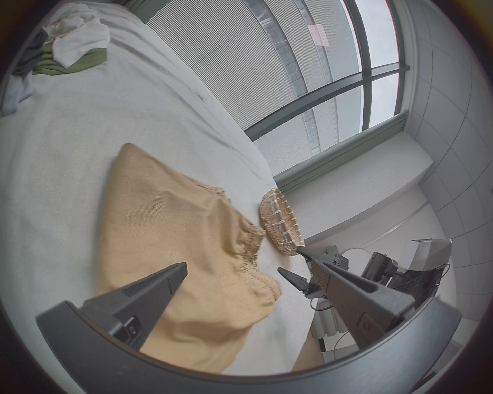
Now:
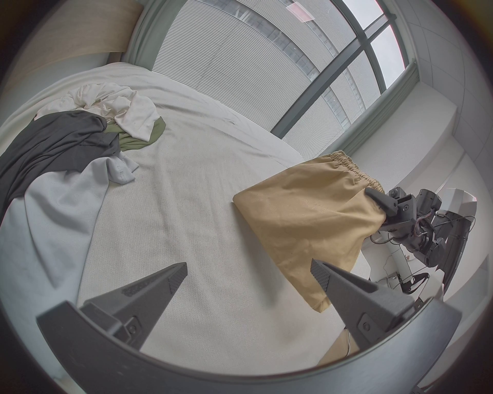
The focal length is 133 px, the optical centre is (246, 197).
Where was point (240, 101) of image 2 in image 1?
[220, 89]
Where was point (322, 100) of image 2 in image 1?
[301, 119]
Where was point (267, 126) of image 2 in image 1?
[242, 125]
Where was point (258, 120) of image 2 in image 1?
[236, 118]
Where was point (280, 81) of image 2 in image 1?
[269, 84]
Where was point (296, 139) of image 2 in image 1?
[267, 148]
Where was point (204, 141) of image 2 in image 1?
[143, 92]
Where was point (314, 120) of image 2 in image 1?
[289, 135]
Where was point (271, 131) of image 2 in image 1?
[245, 130]
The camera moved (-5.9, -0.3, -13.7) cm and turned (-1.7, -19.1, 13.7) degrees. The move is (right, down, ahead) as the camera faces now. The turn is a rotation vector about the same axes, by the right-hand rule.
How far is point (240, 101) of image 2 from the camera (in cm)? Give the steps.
Same point in image 1: (220, 89)
Lens distortion: too large to triangulate
Depth by eye ≈ 105.5 cm
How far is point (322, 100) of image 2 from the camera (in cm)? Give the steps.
Same point in image 1: (301, 119)
Lens distortion: too large to triangulate
Depth by eye ≈ 108.4 cm
